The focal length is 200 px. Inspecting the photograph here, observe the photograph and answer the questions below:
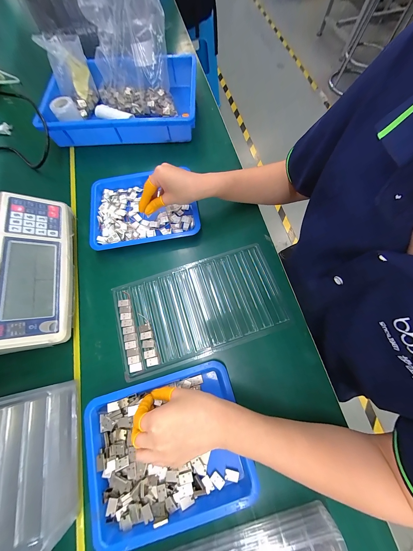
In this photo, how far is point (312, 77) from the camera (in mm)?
1706

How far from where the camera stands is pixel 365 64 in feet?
5.13

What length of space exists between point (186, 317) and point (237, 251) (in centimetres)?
16.0

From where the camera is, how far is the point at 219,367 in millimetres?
298

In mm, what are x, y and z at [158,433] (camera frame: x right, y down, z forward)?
(-55, 181, 223)

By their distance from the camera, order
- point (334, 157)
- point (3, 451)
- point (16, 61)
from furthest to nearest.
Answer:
point (16, 61) → point (3, 451) → point (334, 157)

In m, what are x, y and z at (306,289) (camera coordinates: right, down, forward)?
(0.149, 0.021, 0.292)

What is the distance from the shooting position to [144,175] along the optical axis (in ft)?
1.40

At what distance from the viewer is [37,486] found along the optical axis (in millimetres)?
263

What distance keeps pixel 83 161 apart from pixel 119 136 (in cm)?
13.5

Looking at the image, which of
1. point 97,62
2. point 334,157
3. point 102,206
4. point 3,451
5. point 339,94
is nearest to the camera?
point 334,157

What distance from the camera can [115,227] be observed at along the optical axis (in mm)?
398

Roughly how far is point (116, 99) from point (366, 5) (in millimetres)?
2268

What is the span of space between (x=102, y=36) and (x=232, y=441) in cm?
80.2

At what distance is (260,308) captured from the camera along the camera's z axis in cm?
35.3

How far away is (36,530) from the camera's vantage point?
0.23m

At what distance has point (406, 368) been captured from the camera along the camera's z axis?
177 millimetres

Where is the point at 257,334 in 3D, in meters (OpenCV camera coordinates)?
(0.087, 0.101, 0.334)

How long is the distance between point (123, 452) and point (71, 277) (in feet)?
0.96

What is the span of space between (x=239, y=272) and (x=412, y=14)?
7.099 ft

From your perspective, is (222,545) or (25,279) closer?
(222,545)

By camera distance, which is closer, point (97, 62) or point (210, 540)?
point (210, 540)
